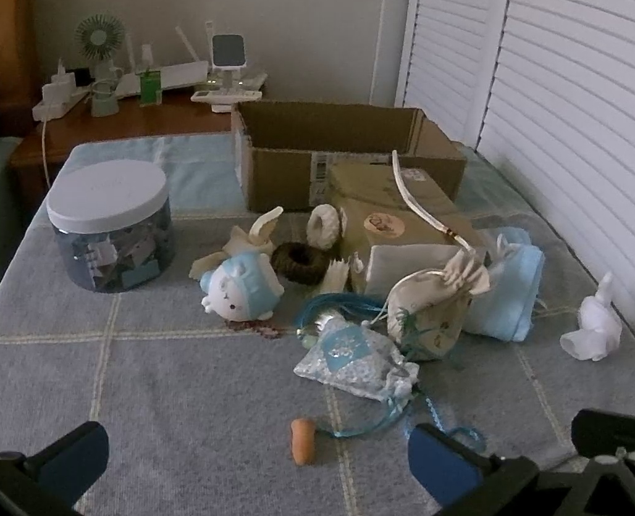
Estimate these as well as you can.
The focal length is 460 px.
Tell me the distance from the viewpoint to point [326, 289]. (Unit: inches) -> 13.7 in.
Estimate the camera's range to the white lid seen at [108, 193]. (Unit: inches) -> 12.6 in.
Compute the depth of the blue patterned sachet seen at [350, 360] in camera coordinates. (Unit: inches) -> 10.8 in.
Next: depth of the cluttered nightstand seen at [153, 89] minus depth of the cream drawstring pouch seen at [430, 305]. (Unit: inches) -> 21.4 in.
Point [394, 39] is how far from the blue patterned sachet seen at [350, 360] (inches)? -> 39.1 in.
